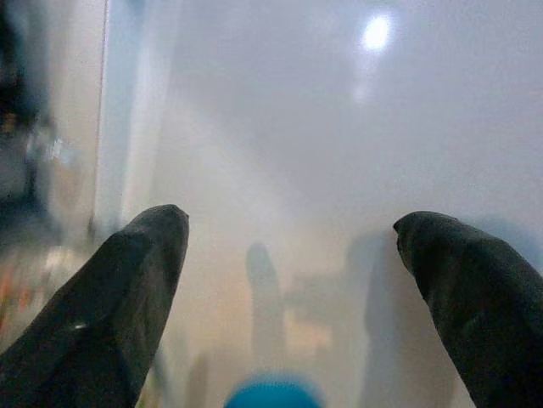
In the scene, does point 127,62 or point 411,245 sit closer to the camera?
point 411,245

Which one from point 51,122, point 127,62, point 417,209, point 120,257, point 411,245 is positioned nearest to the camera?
point 120,257

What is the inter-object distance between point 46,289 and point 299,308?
20.0cm

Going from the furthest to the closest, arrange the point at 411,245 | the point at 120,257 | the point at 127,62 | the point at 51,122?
the point at 51,122 > the point at 127,62 > the point at 411,245 > the point at 120,257

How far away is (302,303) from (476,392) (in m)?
0.127

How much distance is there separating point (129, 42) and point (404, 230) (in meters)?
0.267

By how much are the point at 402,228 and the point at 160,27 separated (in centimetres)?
23.2

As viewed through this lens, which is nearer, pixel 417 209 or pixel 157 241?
pixel 157 241

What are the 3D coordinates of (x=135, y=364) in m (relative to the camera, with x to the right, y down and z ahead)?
(-0.026, 0.031, 0.066)

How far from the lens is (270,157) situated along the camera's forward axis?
20.5 cm

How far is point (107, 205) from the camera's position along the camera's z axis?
1.157ft

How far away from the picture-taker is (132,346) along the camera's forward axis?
65mm

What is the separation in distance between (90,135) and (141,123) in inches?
3.82

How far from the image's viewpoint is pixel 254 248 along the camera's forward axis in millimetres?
222

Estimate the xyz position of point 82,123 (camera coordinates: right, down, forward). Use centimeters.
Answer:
(-19.2, -7.8, 35.9)

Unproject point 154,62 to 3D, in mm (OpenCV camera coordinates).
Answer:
(-88, -105, 266)

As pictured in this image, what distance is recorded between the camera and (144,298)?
0.068m

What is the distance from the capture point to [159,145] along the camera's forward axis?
0.288 m

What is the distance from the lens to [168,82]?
0.263 m

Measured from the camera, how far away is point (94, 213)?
1.212 ft

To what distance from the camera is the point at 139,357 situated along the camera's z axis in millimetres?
68

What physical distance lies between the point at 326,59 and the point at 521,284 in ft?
0.441

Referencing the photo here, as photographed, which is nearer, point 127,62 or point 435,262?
point 435,262
